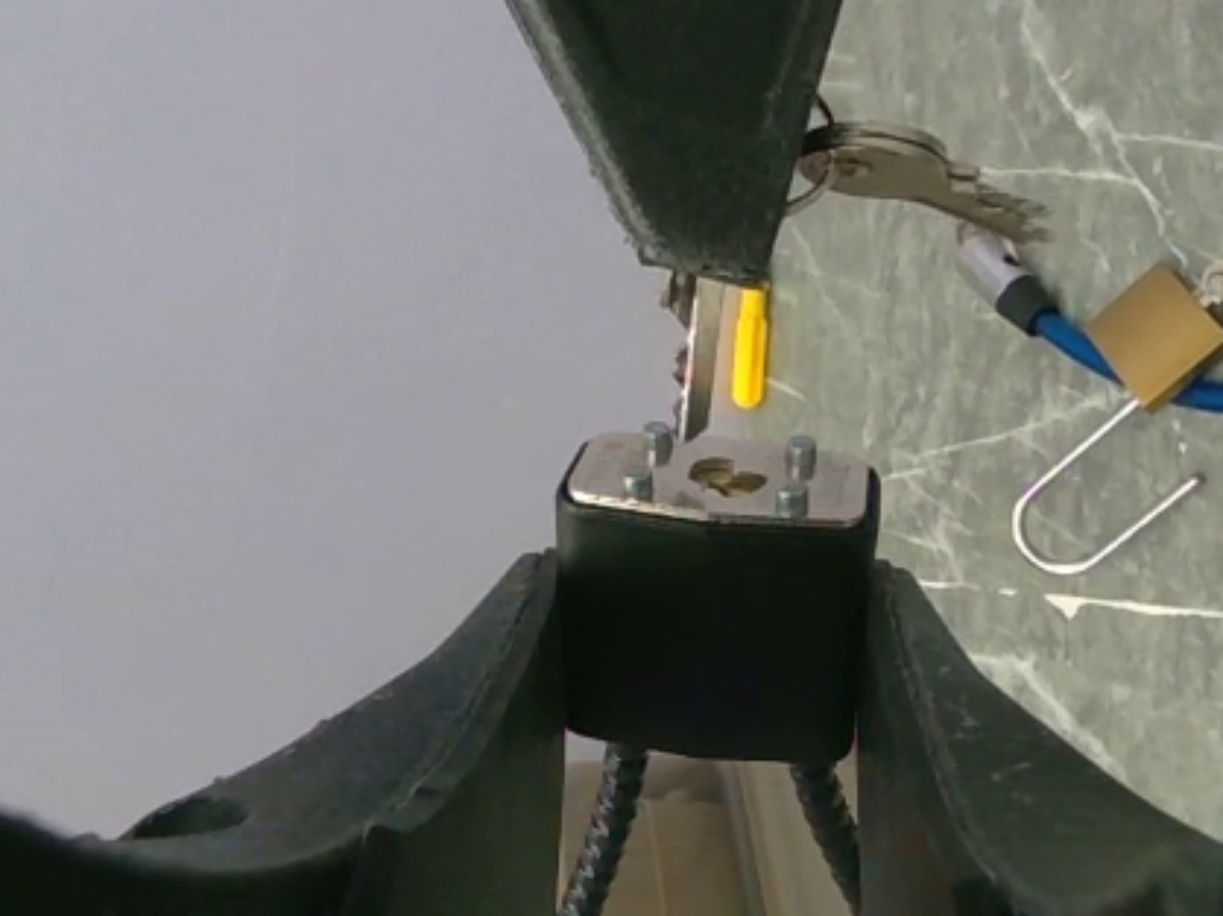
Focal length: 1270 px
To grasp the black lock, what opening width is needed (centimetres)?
3.2 centimeters

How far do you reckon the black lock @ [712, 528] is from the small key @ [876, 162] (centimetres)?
4.1 centimeters

